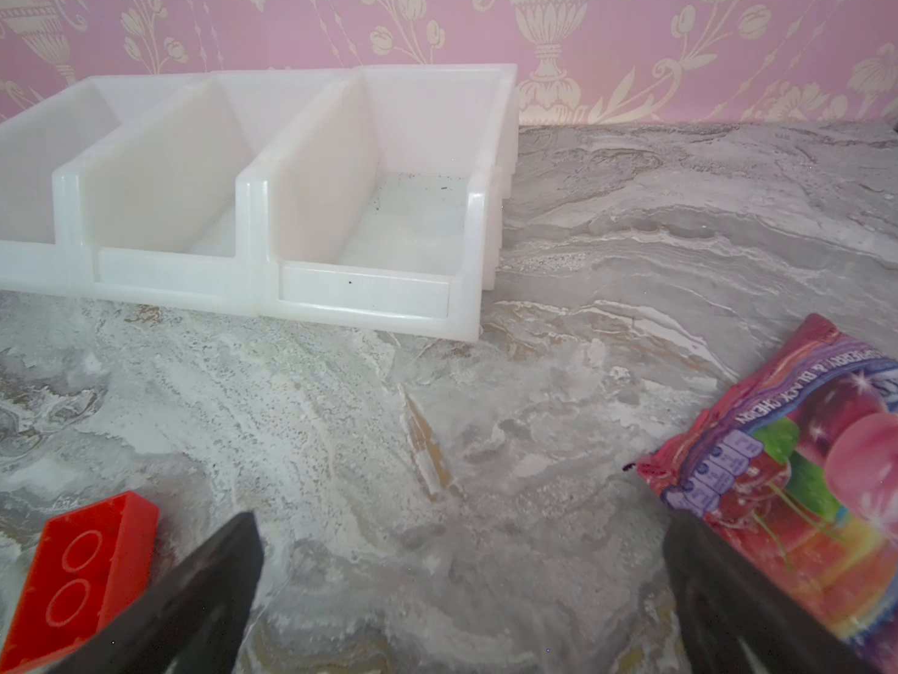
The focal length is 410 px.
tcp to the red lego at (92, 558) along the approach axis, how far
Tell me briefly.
About 0.038 m, forward only.
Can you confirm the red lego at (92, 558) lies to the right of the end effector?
No.
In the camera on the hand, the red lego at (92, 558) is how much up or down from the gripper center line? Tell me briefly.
Should be 0.065 m down.
